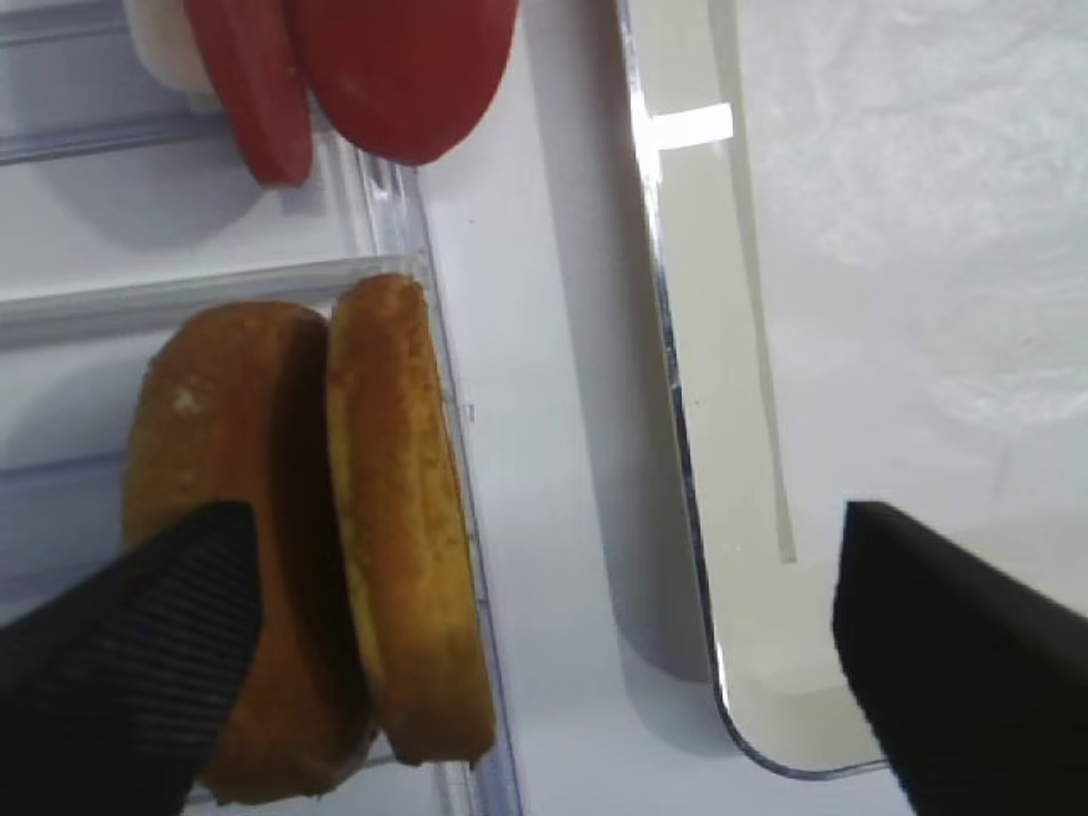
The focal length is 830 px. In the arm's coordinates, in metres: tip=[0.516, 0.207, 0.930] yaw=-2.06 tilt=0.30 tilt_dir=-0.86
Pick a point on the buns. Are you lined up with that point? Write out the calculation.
Buns: pixel (400, 544)
Spot straight below the gripper: (502, 430)
Gap right in the image ~ -0.021 m
Gap up in the image ~ 0.003 m
Image right, in the arm's axes = (cos(yaw), sin(yaw)) = (cos(-2.06), sin(-2.06)) = (-0.470, -0.883)
Image up, in the arm's axes = (-sin(yaw), cos(yaw)) = (0.883, -0.470)
Move = gap right * image right + gap up * image up = -0.021 * (-0.470, -0.883) + 0.003 * (0.883, -0.470) = (0.013, 0.017) m
Goal = tip + move = (0.516, 0.207) + (0.013, 0.017) = (0.529, 0.224) m
Distance to move = sqrt(0.013**2 + 0.017**2) = 0.021 m
Lined up (within 0.02 m)? 0.021 >= 0.02, so no
